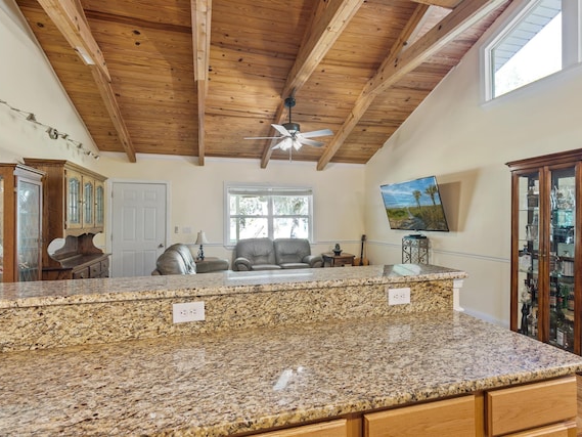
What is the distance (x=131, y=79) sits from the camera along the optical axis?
4364mm

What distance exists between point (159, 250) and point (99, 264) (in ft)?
5.28

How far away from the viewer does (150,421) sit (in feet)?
2.46

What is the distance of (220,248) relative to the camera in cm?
646

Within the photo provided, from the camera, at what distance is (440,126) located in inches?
187

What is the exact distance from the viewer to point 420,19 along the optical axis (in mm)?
3705

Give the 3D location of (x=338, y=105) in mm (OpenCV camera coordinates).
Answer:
(706, -1686, 5092)

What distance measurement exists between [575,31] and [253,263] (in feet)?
17.2

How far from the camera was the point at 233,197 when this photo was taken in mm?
6582

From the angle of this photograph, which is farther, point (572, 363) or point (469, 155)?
point (469, 155)

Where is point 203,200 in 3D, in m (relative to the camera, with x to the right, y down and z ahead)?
(-1.64, -0.34, 6.37)

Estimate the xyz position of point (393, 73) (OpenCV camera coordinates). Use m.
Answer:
(1.22, -1.73, 4.03)

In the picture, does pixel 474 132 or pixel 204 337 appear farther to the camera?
pixel 474 132

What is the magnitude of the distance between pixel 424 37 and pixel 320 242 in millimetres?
4272

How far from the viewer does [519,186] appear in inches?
131

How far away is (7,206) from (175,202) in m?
3.49

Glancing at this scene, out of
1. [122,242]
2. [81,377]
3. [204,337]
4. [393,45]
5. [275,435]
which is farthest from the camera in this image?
[122,242]

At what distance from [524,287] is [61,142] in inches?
224

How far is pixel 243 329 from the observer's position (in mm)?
1339

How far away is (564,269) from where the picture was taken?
297 centimetres

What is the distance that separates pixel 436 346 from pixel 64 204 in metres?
3.87

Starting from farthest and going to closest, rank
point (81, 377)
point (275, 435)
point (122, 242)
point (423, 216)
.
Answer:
1. point (122, 242)
2. point (423, 216)
3. point (81, 377)
4. point (275, 435)

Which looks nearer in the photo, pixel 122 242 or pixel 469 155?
pixel 469 155
